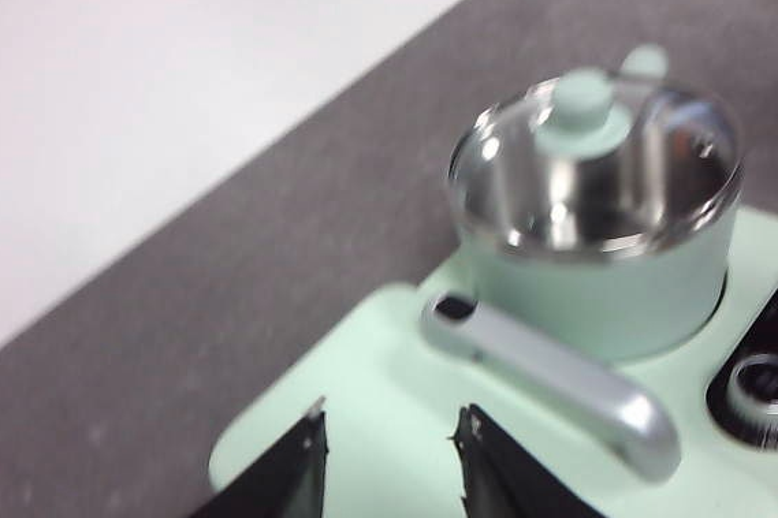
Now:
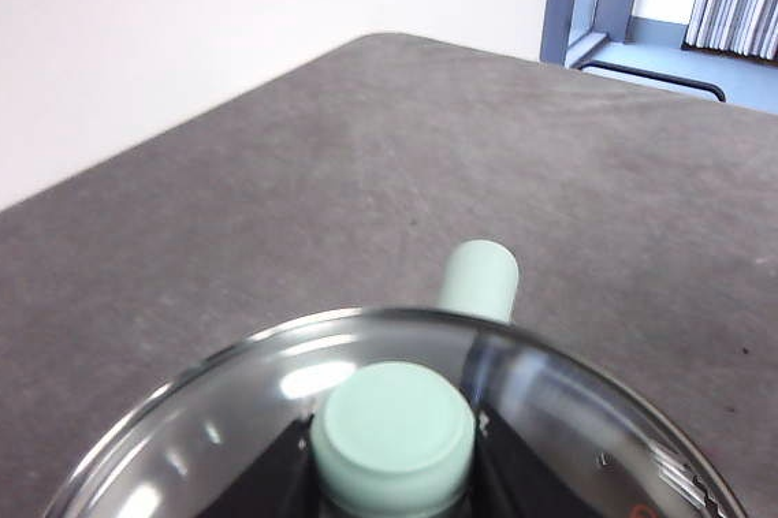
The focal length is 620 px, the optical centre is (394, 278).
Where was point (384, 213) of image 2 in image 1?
[578, 67]
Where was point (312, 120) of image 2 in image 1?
[517, 10]
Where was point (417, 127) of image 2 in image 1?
[603, 0]
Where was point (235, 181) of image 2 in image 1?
[467, 62]
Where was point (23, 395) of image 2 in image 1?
[370, 193]
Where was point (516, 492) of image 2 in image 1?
on the gripper
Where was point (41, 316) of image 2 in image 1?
[367, 156]
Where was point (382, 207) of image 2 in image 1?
[576, 63]
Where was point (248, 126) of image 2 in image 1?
[469, 23]
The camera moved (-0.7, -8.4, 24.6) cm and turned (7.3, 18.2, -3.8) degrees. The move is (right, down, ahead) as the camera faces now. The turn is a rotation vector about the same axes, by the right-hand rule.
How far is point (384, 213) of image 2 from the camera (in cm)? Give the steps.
Same point in image 1: (578, 67)
Lens distortion: small
Without the rotation = (578, 67) rotated by (-7.3, -18.2, 3.8) degrees = (383, 165)
Disparity in y = 165 − 213 = -48 px
Pixels from centre = 165 − 278 = -113 px
Depth = (focal length × move down − pixels from centre × move ahead) / disparity = (620 × (-8.4) − (-113) × 24.6) / (-48) = (-5208 − (-2779.8)) / (-48) = -2428.2 / (-48) = 50.6 cm
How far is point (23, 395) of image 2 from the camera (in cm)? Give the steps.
Same point in image 1: (370, 193)
Lens distortion: small
Without the rotation = (370, 193) rotated by (-7.3, -18.2, 3.8) degrees = (168, 262)
Disparity in x = 168 − 23 = 145 px
Pixels from centre = 168 − 394 = -226 px
Depth = (focal length × move right − pixels from centre × move ahead) / disparity = (620 × (-0.7) − (-226) × 24.6) / 145 = (-434 − (-5559.6)) / 145 = 5125.6 / 145 = 35.3 cm
